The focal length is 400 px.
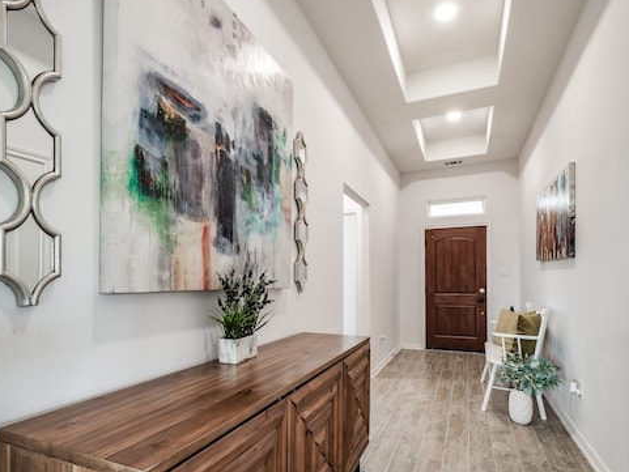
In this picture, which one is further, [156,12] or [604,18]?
[604,18]

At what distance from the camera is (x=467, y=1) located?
3.20 metres

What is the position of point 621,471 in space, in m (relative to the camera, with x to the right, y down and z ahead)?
(1.63, 1.26, 2.23)

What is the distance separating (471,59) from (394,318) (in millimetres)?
3808

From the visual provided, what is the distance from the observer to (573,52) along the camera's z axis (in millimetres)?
3208

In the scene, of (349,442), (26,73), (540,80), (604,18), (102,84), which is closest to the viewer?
(26,73)

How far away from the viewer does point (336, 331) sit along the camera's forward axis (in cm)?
329

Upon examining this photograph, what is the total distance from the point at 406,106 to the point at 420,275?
10.9 feet

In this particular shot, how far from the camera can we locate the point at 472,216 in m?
6.63

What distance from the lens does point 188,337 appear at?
4.95ft

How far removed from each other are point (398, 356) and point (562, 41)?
174 inches

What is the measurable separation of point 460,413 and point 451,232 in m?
3.68

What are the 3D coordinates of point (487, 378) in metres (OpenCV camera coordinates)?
(1.96, 1.64, 4.70)

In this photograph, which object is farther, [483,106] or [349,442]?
[483,106]

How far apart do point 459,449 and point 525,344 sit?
5.29 feet

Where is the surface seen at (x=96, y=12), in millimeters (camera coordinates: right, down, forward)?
(-653, -666, 1141)

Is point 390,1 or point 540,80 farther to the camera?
point 540,80

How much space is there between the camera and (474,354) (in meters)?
6.26

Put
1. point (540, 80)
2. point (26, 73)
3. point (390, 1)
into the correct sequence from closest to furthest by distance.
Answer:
point (26, 73) < point (390, 1) < point (540, 80)

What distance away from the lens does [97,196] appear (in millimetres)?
1123

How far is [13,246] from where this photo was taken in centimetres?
88

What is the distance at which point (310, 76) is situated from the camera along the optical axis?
2.98 meters

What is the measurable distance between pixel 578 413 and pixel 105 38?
12.0 feet
